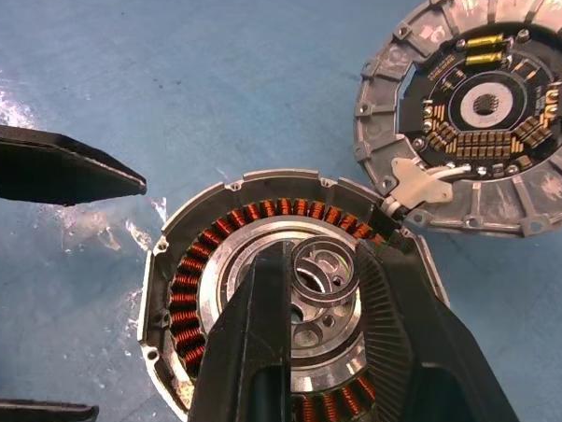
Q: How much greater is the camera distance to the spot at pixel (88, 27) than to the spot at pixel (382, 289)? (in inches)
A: Approx. 6.7 inches.
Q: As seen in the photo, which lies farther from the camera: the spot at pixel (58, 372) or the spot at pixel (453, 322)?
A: The spot at pixel (58, 372).
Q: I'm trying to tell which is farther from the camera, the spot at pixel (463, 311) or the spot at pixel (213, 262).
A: The spot at pixel (463, 311).
